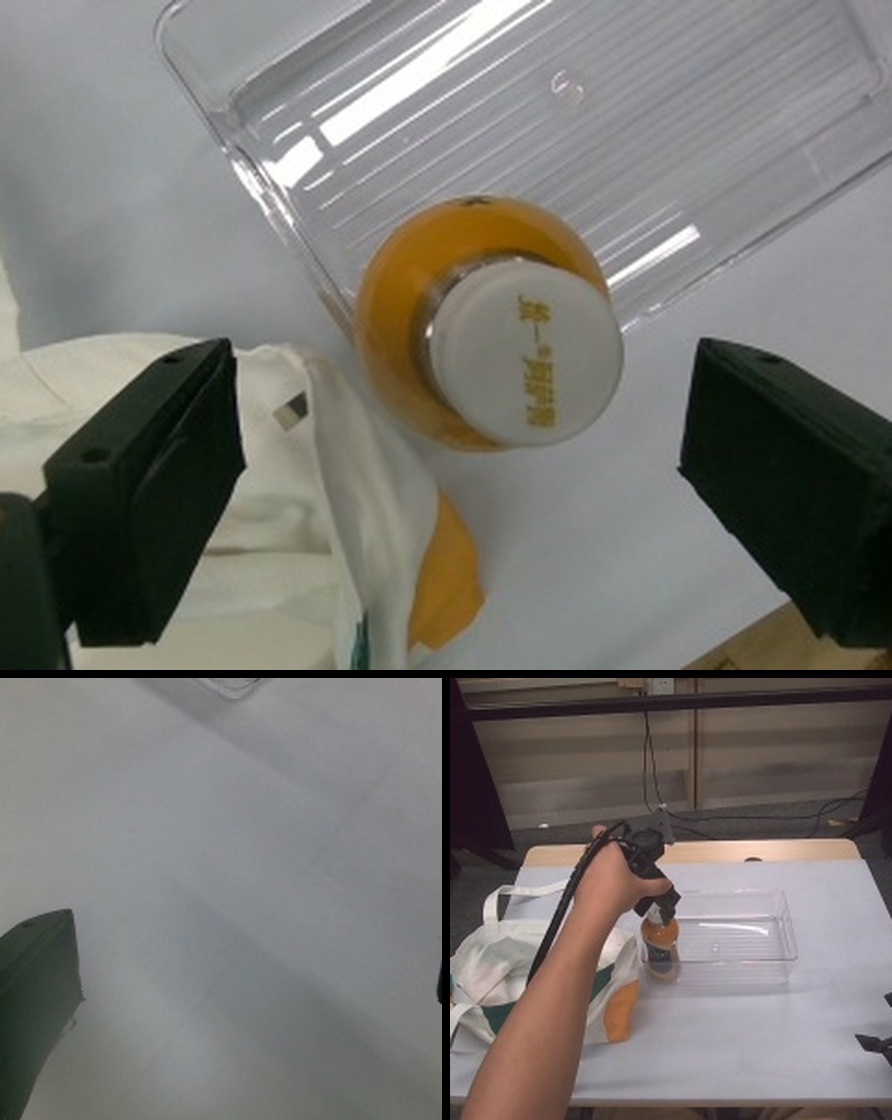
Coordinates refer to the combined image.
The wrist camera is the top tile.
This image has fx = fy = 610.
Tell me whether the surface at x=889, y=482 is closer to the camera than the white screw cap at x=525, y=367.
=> yes
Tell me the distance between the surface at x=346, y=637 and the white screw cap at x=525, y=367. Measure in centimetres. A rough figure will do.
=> Approximately 14 centimetres.
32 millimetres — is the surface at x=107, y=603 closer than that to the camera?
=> no
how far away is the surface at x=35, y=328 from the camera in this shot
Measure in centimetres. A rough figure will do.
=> Estimated at 24 centimetres.
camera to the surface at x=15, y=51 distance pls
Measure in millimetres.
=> About 229 millimetres from the camera.
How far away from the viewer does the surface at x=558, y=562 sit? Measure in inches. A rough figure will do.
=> 11 inches or so.
